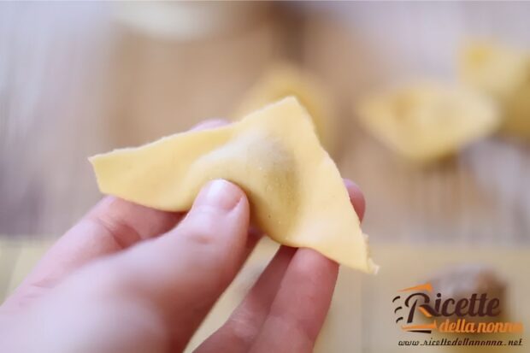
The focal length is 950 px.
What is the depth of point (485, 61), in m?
0.359
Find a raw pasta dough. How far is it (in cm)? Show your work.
Position in the image: (254, 167)
Edge pixels: (90, 159), (349, 202)
Apparent size = √((349 - 90)² + (202 - 159)²) = 263 px
Physical size ≈ 7.2 cm
Depth = focal length · physical size / apparent size = 950 · 7.2 / 263 = 26.0 cm
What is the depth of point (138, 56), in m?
0.376
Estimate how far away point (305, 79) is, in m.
0.370
